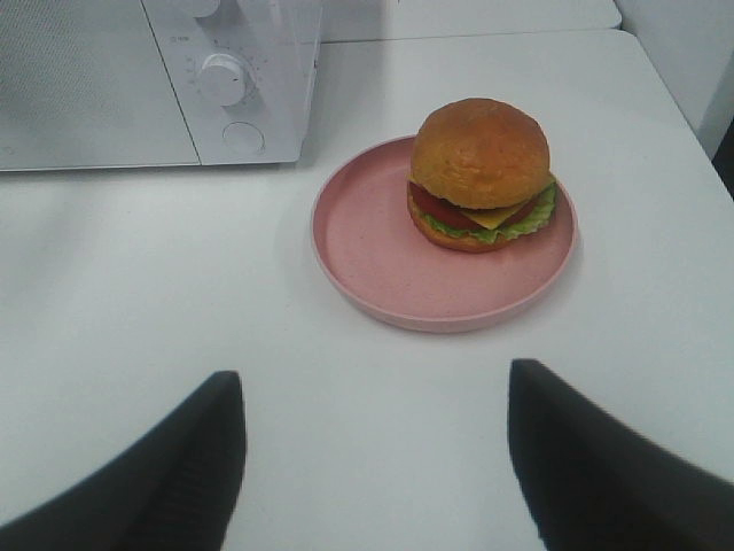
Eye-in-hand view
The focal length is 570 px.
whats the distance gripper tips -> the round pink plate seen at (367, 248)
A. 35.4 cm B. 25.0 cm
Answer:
A.
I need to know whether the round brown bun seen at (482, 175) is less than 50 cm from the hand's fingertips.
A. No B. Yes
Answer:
B.
